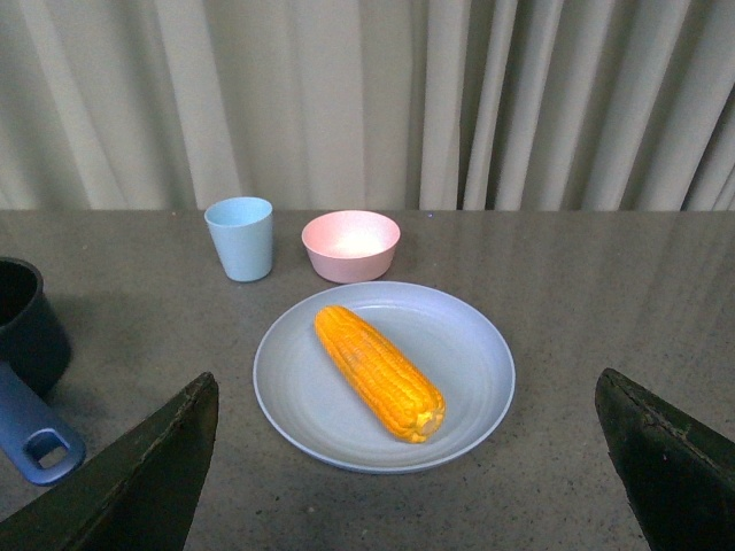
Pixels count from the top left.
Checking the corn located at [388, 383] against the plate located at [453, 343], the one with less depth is the corn.
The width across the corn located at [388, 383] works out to 4.9 centimeters.
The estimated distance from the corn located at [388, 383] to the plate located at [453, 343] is 12.0 centimeters.
